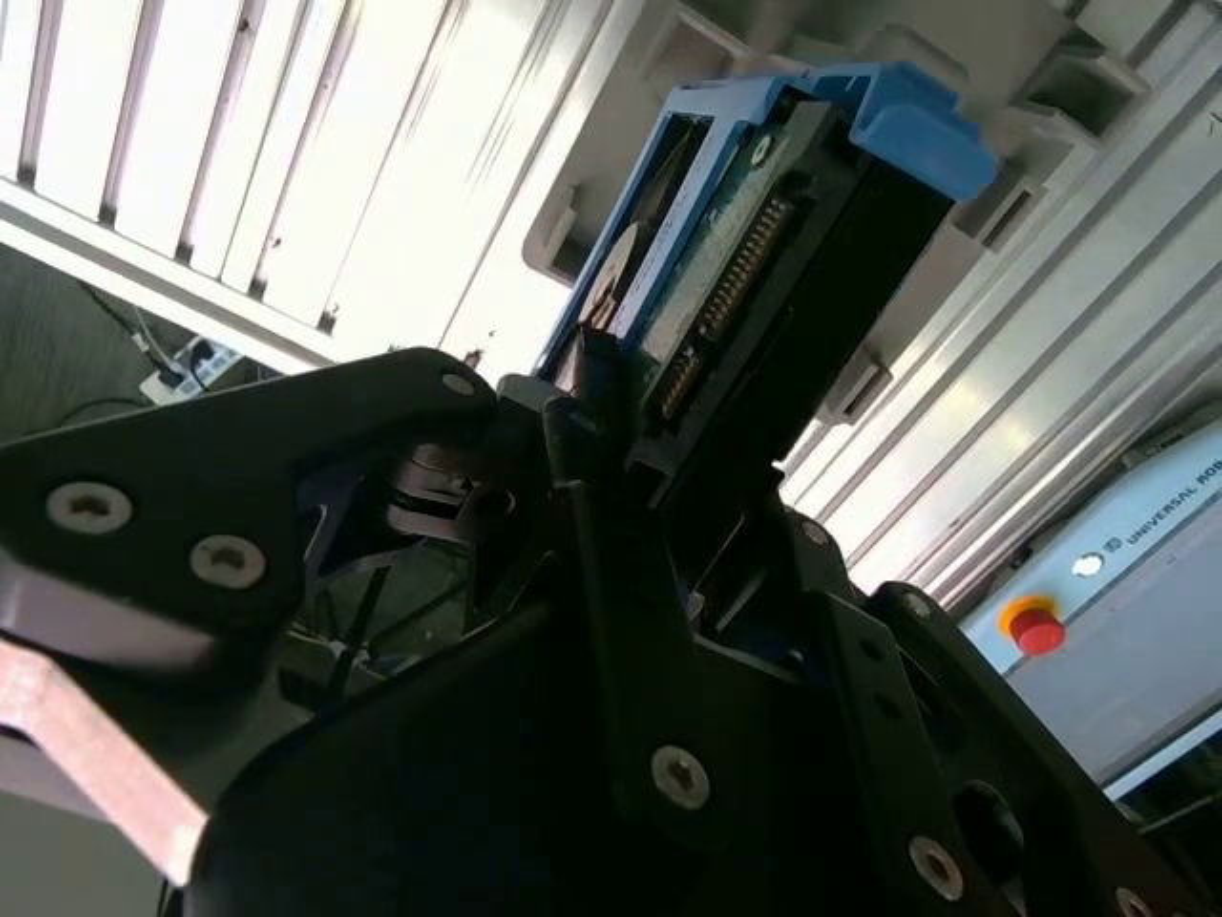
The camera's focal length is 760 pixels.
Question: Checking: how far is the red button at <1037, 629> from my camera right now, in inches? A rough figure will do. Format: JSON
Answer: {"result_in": 18}

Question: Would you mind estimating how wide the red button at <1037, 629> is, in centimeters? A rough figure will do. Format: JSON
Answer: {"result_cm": 3}

